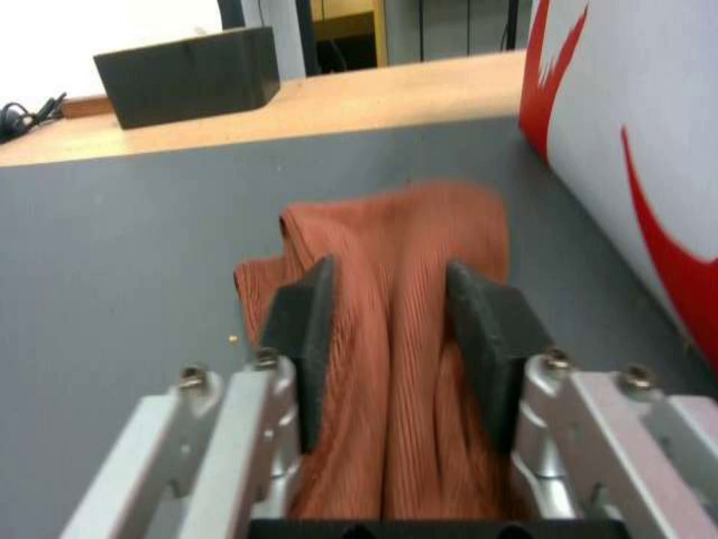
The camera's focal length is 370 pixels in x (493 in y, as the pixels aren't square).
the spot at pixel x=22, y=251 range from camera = 28.5 cm
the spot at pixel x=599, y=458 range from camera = 6.4 cm
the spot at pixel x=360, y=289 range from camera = 14.4 cm
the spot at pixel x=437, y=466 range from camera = 10.3 cm
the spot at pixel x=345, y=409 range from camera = 11.3 cm
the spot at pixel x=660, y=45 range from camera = 13.1 cm
